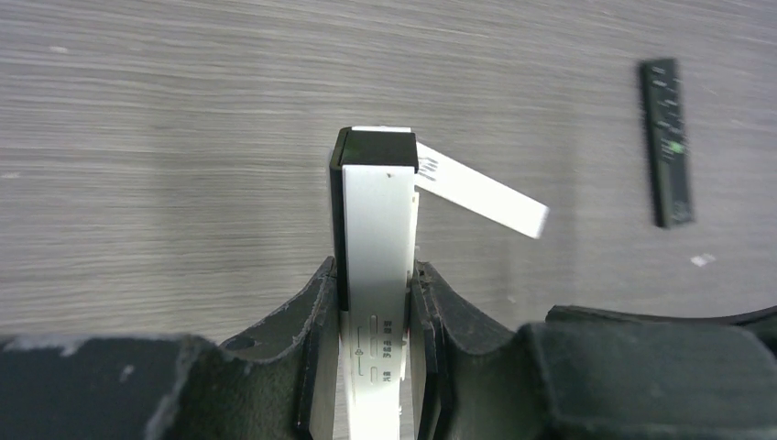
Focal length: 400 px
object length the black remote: 14.9 centimeters.
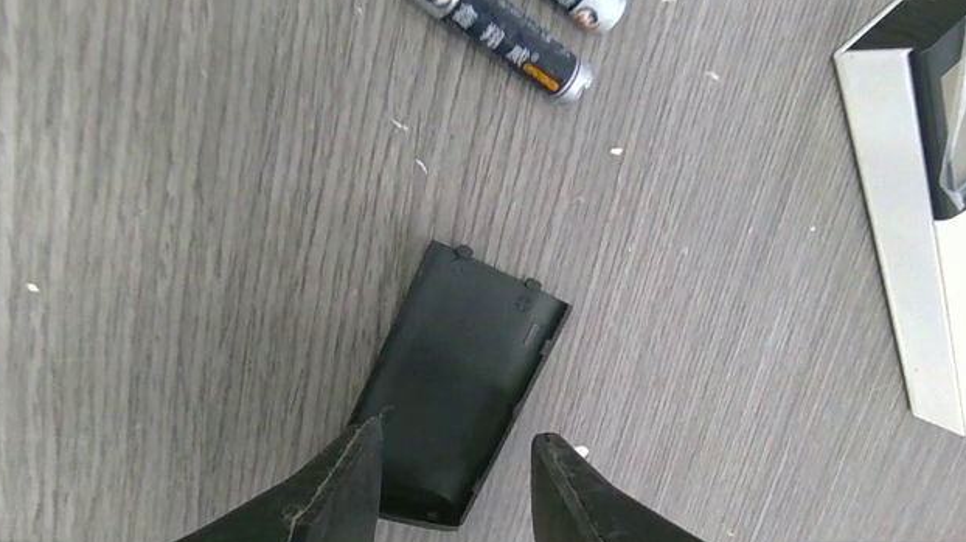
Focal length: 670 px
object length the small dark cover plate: 6.4 centimeters.
